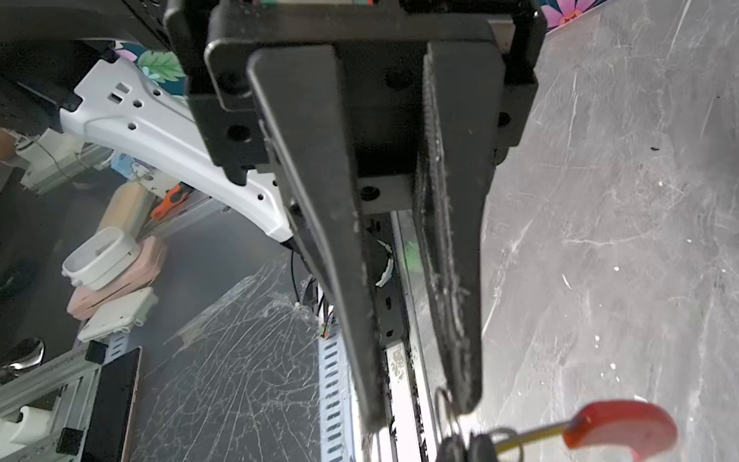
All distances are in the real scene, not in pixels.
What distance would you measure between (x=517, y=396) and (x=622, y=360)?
0.334ft

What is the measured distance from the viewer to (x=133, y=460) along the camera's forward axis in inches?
25.13

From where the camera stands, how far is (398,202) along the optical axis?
0.150 m

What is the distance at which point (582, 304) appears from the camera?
0.410 meters

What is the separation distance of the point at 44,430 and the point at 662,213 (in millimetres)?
870

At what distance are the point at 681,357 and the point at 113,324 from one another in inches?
30.02

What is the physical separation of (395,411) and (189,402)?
0.988 feet

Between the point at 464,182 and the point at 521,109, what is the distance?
5.4 cm

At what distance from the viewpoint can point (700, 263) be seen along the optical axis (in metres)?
0.362

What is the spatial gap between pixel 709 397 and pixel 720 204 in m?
0.176

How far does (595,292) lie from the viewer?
1.336 feet

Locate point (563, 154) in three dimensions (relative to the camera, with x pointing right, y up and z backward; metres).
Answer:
(0.238, 0.087, -0.501)

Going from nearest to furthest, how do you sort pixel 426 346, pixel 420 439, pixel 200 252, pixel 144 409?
pixel 420 439, pixel 426 346, pixel 144 409, pixel 200 252

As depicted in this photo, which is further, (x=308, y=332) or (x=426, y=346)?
(x=308, y=332)

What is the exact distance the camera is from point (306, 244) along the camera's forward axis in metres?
0.113

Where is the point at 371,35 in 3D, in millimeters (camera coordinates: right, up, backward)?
(1, 45, -108)

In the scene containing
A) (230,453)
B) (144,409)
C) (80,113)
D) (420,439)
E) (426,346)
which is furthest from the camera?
(144,409)

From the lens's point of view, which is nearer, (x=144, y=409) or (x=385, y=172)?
(x=385, y=172)

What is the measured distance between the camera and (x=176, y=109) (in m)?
0.427

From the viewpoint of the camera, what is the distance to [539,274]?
17.73 inches

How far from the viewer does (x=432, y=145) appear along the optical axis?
0.103 meters

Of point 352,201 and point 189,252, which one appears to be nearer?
point 352,201

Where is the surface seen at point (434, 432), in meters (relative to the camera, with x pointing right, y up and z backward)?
(0.067, -0.184, -0.437)
